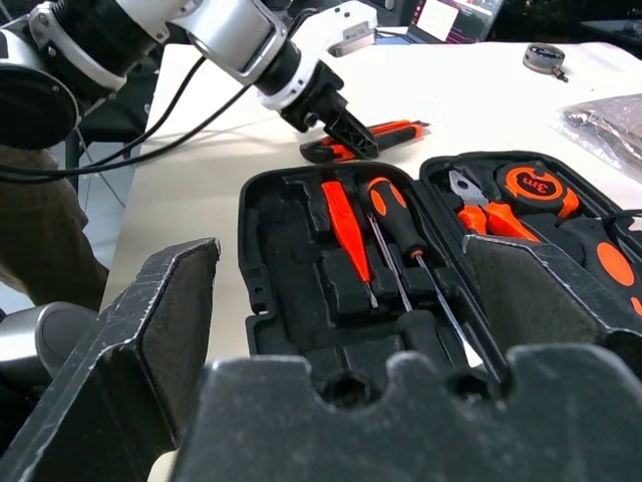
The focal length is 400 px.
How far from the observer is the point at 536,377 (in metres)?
0.05

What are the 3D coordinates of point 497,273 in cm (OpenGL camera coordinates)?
(4.0, -0.7, -8.6)

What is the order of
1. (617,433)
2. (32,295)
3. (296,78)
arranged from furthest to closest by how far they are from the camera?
(32,295) > (296,78) > (617,433)

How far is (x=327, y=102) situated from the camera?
345 mm

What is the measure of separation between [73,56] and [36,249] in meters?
0.60

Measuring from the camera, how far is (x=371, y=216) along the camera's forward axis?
299mm

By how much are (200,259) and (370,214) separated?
0.23 m

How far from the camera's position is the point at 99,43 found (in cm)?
26.7

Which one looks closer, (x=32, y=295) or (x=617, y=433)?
(x=617, y=433)

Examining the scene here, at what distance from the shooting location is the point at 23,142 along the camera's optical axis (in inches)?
11.19

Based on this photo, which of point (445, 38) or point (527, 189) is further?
point (445, 38)

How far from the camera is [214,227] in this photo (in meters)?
0.30

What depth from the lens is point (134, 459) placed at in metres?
0.06

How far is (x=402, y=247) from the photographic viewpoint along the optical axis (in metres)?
0.28

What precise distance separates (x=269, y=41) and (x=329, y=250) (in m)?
0.16

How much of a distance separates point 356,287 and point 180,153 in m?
0.23

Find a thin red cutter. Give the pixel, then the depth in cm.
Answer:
[348,233], 28.1 cm

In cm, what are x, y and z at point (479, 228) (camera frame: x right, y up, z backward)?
(11.9, 0.9, -28.6)
